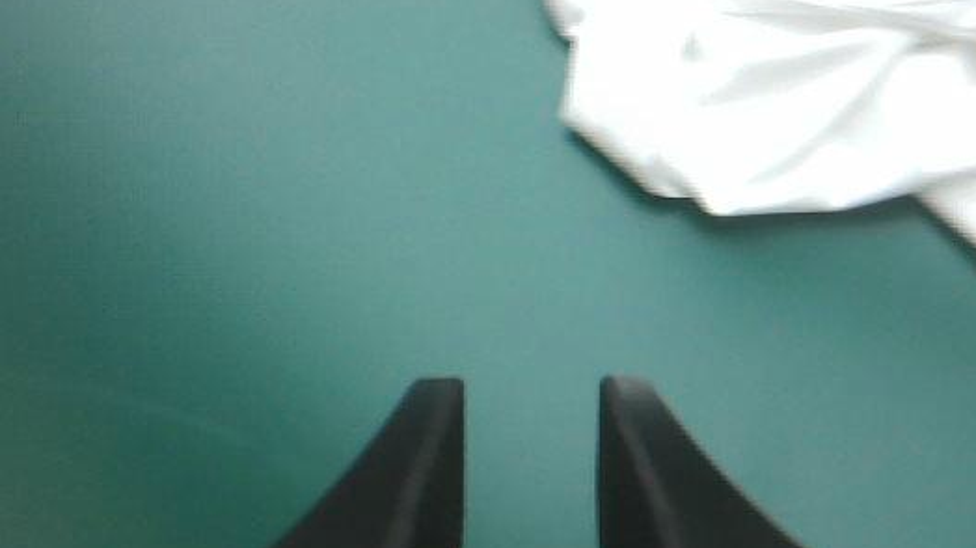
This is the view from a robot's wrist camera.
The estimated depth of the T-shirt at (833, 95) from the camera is 402 millimetres.
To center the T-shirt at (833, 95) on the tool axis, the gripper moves 134 millimetres to the right and 28 millimetres down.
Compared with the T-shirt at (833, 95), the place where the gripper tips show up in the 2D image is lower.
